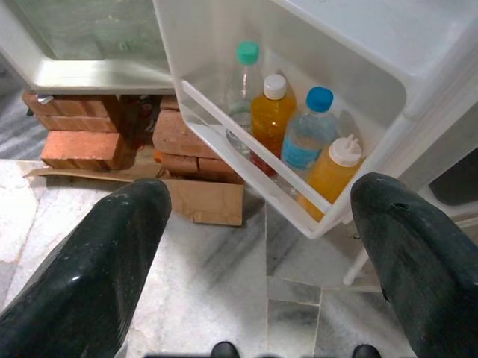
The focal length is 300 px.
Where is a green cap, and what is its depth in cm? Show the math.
Position in the image: (248, 48)
Edge pixels: (247, 41), (247, 65)
Span in pixels = 65 - 41 = 24 px
Real span ~ 3.1 cm
Depth = focal length * real span / span in pixels = 300 * 3.1 / 24 = 38.8 cm
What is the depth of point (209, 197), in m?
0.783
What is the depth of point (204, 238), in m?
0.792
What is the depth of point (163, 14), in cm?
40.2
